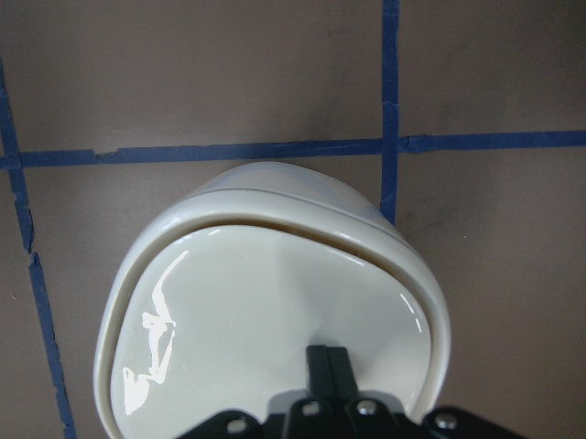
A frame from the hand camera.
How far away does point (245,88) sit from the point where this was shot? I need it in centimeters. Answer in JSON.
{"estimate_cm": 26.0}

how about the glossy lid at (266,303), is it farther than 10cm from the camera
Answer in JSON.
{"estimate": true}

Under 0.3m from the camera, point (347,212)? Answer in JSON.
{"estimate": true}

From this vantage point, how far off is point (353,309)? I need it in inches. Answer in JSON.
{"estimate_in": 5.8}

